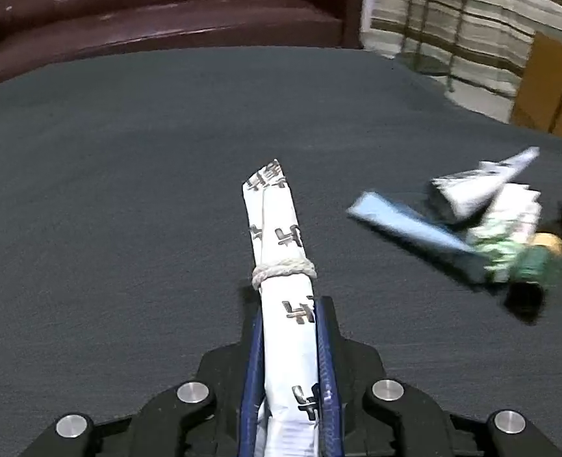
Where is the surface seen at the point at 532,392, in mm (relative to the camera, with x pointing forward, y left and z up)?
(150, -117, -78)

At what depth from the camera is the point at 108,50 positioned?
4.255 ft

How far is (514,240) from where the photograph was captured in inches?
7.54

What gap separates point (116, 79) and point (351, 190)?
0.299 meters

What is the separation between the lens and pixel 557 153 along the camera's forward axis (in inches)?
12.60

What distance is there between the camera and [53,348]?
0.519 ft

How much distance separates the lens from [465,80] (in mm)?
1901

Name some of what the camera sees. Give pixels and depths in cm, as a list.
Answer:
- dark grey tablecloth (56, 196): 23.8 cm
- long white printed wrapper (280, 248): 13.7 cm

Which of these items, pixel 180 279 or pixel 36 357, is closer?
pixel 36 357

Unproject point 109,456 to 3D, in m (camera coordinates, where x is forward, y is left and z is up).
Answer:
(0.063, 0.033, -0.044)

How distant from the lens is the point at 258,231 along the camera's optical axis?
14.8 centimetres

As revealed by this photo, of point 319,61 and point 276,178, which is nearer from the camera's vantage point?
point 276,178

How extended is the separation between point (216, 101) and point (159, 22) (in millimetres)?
1392

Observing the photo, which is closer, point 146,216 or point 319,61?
point 146,216

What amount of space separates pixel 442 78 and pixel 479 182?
190.0 centimetres

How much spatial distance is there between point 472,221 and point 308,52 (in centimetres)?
34.2

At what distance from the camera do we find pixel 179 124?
0.313 metres

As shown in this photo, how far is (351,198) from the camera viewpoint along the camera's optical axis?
24.9 cm
